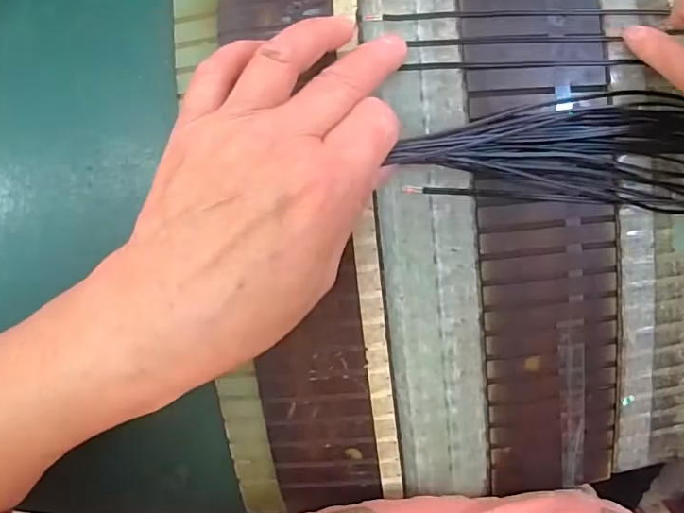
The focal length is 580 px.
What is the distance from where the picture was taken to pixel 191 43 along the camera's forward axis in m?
0.249

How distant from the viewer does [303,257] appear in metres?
0.190

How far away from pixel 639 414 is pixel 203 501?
237mm

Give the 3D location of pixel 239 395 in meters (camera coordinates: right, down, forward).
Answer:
(-0.051, 0.068, 0.276)

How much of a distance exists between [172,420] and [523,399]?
180mm

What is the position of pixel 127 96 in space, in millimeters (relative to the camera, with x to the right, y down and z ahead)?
(-105, -75, 259)

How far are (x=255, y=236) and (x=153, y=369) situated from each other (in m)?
0.059

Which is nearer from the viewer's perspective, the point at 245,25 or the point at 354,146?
the point at 354,146

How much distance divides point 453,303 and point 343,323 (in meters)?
0.051

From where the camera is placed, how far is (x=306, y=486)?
0.921ft

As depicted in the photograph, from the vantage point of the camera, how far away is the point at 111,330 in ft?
0.625

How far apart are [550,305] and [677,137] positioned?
101 mm

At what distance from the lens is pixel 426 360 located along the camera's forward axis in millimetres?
267

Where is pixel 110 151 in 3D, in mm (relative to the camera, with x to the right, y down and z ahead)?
(-114, -49, 265)

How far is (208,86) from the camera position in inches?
8.01

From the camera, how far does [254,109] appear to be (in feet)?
0.635

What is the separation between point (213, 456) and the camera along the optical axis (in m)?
0.288

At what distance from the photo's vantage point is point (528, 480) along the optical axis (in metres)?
0.273

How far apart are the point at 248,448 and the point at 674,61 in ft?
0.881
